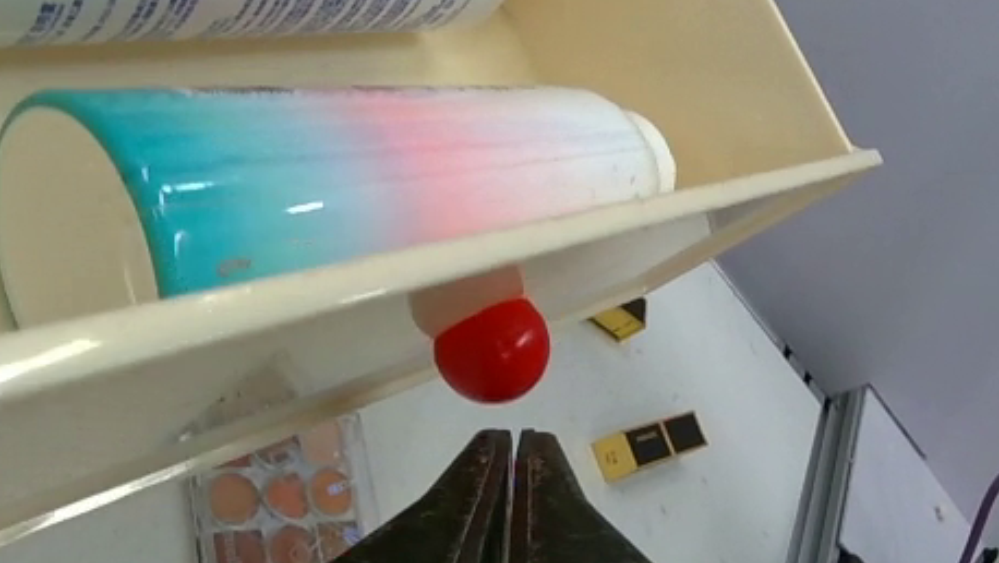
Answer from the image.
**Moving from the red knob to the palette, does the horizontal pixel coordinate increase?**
no

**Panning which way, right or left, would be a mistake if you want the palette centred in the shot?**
right

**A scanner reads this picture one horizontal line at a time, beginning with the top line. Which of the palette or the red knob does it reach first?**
the red knob

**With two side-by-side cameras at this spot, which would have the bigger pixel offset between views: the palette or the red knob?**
the red knob

